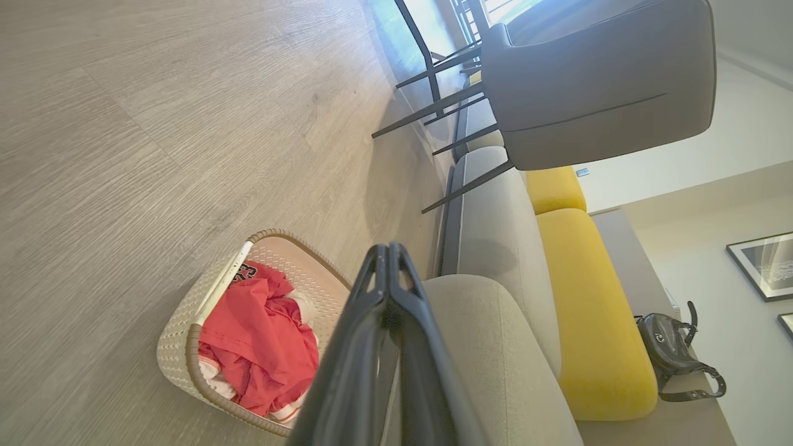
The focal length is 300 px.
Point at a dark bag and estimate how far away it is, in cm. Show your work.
Pixel: (667, 342)
Edge pixels: (669, 316), (695, 399)
Size in pixels = √((695 - 669)² + (399 - 316)²) = 87 px
Actual size ≈ 42.7 cm
Depth = focal length · actual size / size in pixels = 300 · 42.7 / 87 = 147.2 cm
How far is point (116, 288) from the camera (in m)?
0.369
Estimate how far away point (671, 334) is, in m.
1.612
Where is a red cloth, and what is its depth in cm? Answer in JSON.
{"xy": [257, 339], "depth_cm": 42.9}
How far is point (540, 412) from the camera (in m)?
0.599
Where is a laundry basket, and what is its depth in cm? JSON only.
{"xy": [274, 248], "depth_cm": 47.1}
